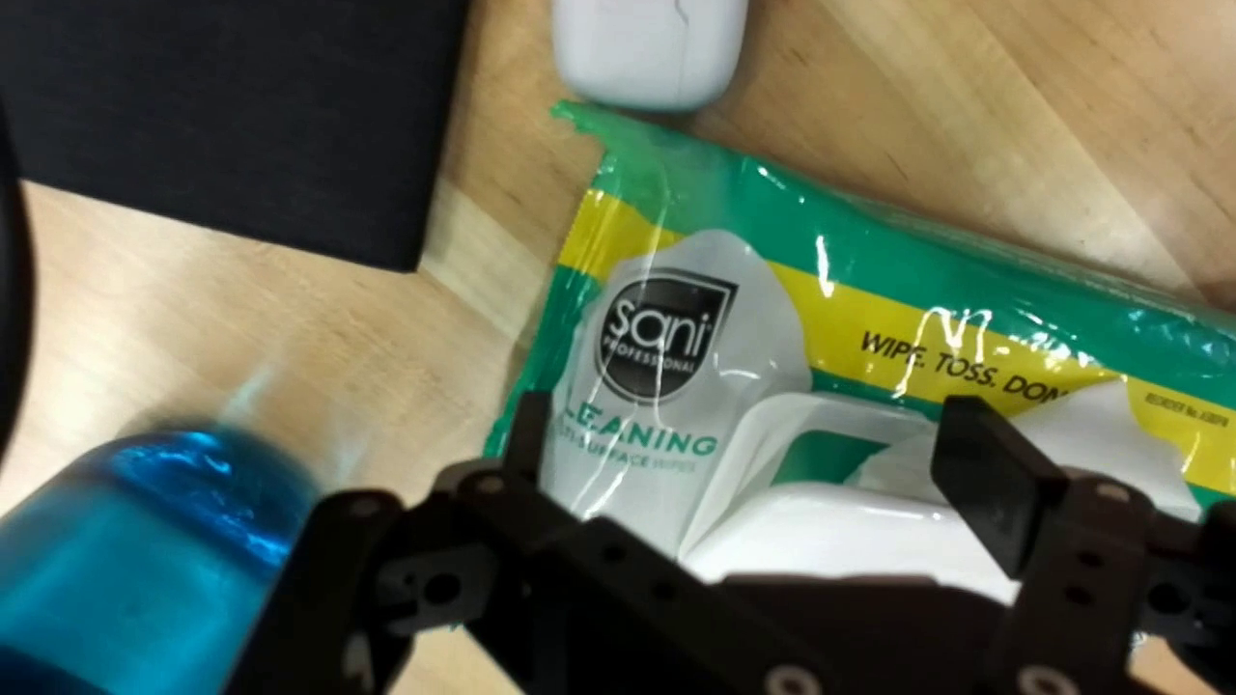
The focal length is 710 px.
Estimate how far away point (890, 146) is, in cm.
20.5
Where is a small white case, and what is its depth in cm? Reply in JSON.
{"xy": [652, 48], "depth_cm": 16.8}
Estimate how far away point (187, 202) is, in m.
0.192
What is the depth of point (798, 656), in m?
0.073
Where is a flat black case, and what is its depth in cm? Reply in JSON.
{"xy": [232, 117], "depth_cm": 18.5}
